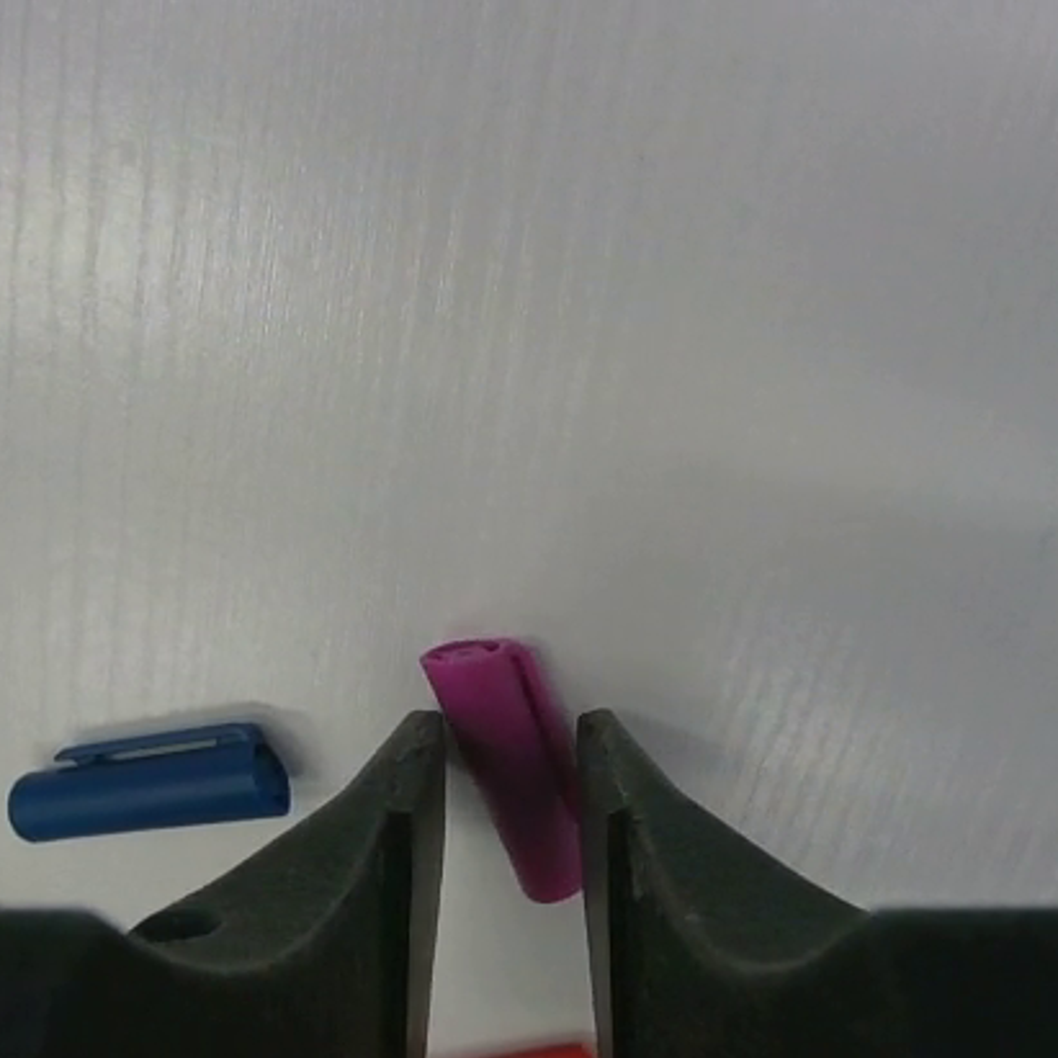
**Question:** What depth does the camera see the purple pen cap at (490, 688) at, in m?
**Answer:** That's 0.141 m.

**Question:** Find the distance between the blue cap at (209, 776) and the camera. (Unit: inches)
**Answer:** I'd say 5.8 in.

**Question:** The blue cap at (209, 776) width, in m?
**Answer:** 0.014 m, roughly.

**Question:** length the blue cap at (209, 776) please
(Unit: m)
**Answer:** About 0.042 m.

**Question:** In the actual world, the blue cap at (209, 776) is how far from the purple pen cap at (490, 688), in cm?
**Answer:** Around 4.4 cm, point to point.

